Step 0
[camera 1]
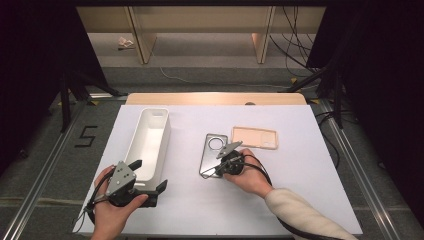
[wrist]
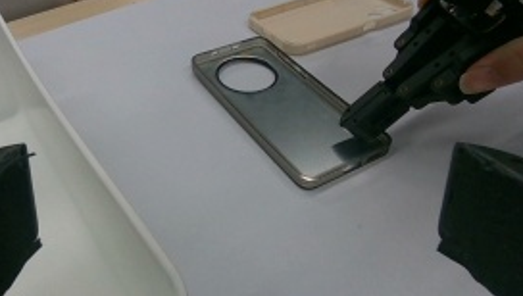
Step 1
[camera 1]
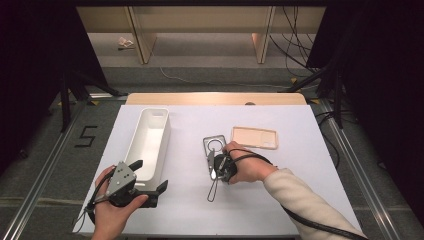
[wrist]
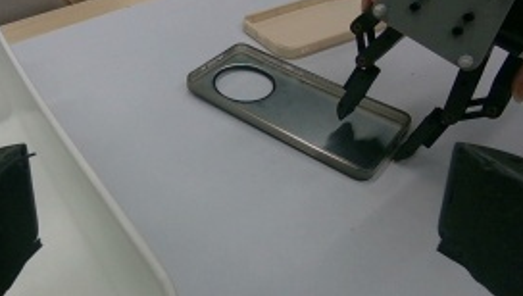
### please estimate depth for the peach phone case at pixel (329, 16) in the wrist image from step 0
About 0.457 m.

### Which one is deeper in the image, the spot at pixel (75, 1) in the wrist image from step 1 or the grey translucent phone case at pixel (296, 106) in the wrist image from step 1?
The spot at pixel (75, 1) in the wrist image from step 1.

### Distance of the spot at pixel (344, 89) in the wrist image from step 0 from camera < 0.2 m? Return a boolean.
False

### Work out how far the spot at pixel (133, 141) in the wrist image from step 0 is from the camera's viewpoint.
About 0.298 m.

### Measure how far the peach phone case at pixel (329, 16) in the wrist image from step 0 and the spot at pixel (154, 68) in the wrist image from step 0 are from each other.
About 0.203 m.

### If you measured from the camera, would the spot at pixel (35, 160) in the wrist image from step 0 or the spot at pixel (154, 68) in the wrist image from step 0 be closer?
The spot at pixel (35, 160) in the wrist image from step 0.

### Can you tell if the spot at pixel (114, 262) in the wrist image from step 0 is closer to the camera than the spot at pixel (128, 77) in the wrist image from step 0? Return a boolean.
True

